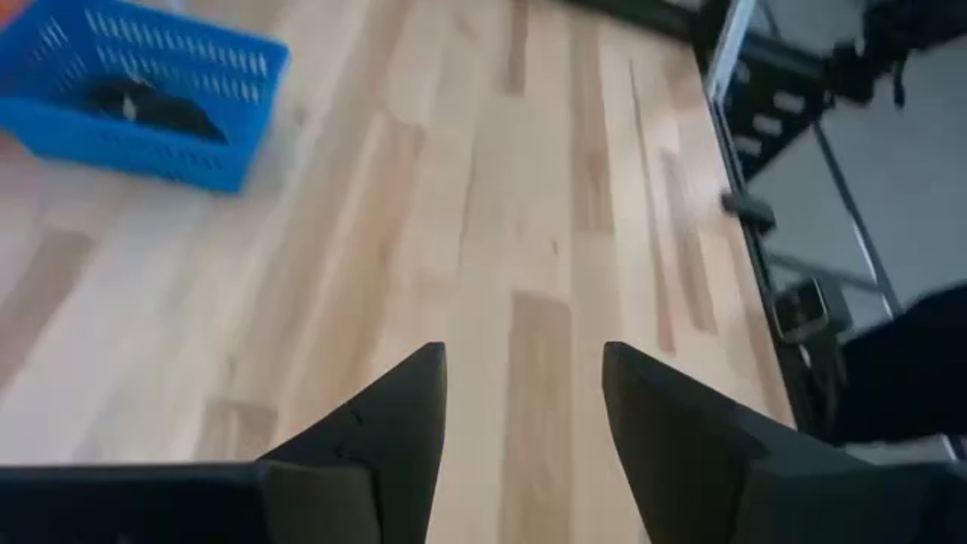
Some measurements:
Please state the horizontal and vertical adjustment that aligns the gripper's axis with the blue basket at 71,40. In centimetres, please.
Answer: Left 29.8 cm and up 9.5 cm.
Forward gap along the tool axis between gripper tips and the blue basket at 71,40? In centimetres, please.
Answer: Around 27.2 cm.
